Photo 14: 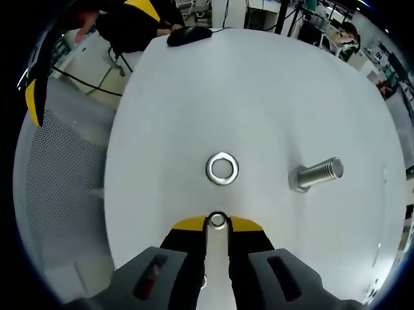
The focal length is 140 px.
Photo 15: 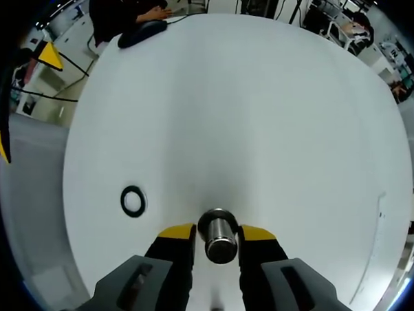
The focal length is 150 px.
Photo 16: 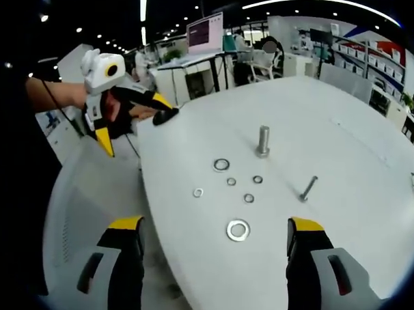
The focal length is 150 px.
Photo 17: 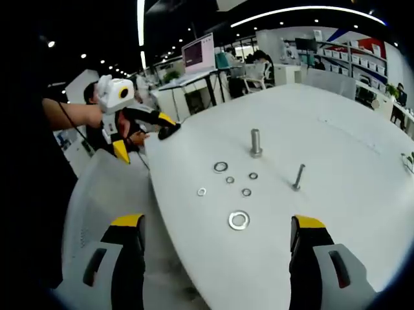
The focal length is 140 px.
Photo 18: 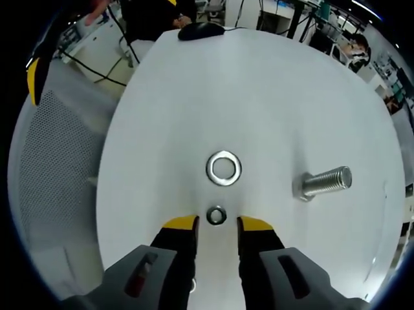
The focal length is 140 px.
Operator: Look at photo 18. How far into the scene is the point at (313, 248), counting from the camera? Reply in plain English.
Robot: Looks like 10.4 centimetres.
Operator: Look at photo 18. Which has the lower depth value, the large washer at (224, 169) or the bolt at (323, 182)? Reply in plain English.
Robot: It looks like the bolt is nearer.
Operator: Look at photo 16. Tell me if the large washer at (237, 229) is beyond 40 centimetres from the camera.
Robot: no
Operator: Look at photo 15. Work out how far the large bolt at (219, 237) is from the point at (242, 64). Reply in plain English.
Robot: Around 20.6 centimetres, point to point.
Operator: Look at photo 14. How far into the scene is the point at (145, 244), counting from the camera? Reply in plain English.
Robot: The depth is 12.3 centimetres.
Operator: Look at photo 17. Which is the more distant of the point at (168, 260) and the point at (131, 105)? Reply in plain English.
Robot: The point at (131, 105).
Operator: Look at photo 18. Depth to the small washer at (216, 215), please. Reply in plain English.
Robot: I'd say 12.2 centimetres.
